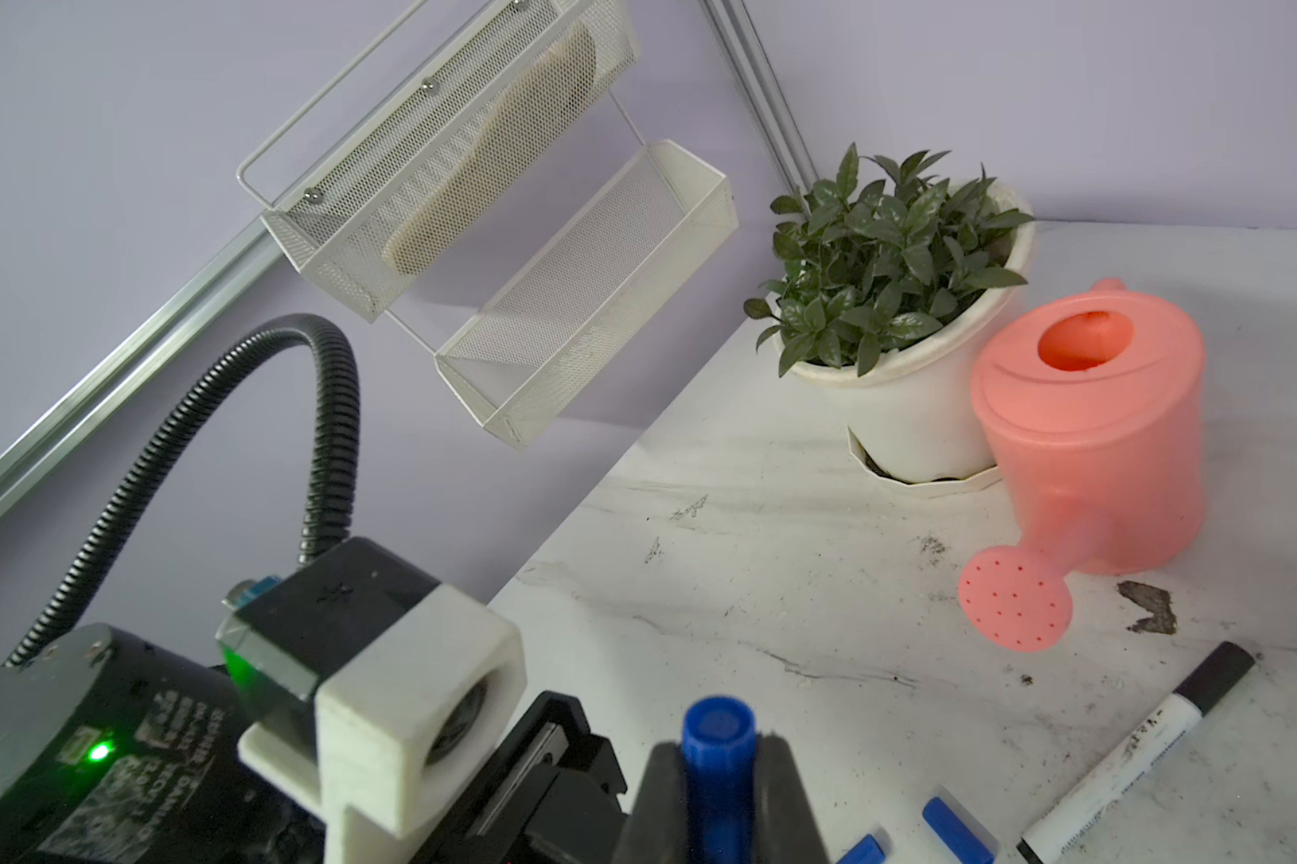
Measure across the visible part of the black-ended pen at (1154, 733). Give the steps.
Actual span ~ 13.7 cm
Opposite edges: (1026, 860), (1242, 648)
Apparent span = sqrt((1242 - 1026)**2 + (860 - 648)**2) = 303 px
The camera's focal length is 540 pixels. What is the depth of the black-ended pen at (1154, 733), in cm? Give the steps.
Distance from the camera = focal length * actual span / apparent span = 540 * 13.7 / 303 = 24.4 cm
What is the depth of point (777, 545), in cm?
46.1
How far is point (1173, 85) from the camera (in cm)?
35.9
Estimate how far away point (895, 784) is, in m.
0.309
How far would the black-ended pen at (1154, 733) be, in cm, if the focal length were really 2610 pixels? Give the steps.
Distance from the camera = focal length * actual span / apparent span = 2610 * 13.7 / 303 = 118.0 cm
